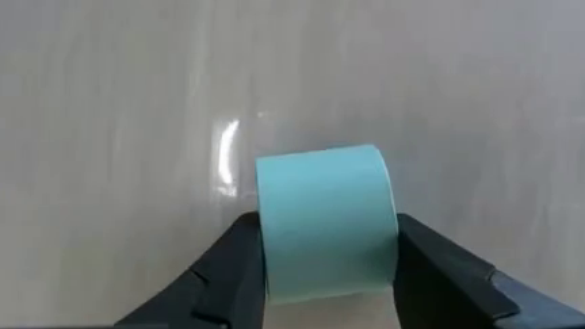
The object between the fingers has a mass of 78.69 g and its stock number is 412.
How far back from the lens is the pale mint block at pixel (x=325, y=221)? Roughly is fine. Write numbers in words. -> ninety-six millimetres
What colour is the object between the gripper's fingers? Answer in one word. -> Turquoise
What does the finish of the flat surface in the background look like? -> It is slightly shiny with faint, blurry streaks.
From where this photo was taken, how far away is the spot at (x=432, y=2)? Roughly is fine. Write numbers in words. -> one hundred twenty-one millimetres
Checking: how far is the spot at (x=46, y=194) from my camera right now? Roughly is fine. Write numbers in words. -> one hundred twenty-four millimetres
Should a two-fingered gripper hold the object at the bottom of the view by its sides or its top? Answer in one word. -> Sides
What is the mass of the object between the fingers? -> 78.69 g
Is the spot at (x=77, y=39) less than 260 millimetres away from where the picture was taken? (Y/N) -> Y
